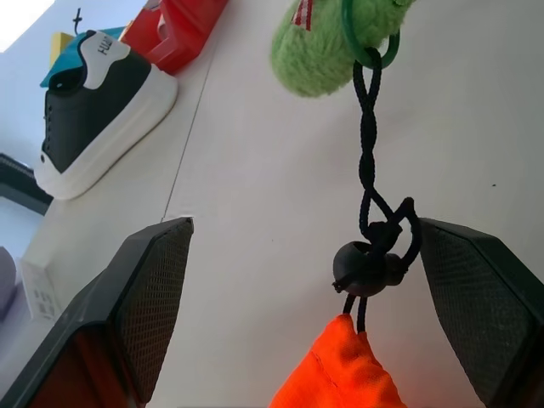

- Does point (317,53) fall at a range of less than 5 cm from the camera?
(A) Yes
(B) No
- (B)
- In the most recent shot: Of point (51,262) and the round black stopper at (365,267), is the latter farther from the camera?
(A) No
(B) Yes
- (A)
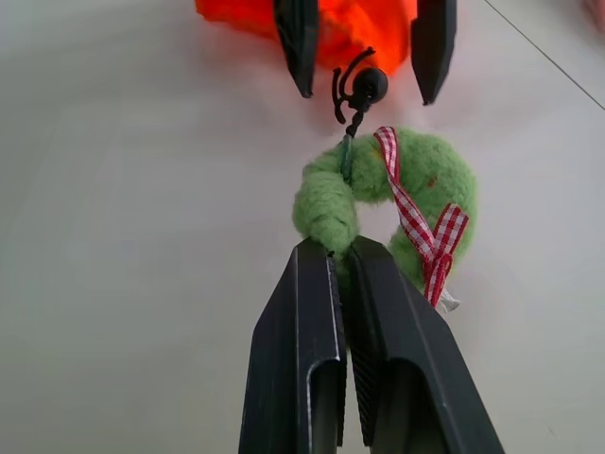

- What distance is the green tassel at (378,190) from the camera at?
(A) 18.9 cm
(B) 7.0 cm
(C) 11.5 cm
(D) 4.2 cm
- (C)
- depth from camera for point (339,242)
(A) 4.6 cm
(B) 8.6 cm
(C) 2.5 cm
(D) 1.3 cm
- (B)
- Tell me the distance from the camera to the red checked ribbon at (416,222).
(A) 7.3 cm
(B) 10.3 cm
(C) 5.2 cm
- (B)
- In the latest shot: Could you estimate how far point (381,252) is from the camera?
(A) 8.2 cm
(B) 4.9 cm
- (A)
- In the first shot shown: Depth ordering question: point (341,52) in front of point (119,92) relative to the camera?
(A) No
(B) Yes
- (B)
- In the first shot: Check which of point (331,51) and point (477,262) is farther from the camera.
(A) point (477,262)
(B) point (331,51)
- (B)
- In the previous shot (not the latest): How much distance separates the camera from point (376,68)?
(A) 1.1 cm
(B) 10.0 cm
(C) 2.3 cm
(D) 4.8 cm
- (B)
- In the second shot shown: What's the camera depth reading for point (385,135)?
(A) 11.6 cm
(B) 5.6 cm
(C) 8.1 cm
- (A)
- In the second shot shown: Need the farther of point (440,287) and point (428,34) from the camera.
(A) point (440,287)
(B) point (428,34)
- (B)
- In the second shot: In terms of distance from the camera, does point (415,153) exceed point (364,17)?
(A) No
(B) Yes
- (A)
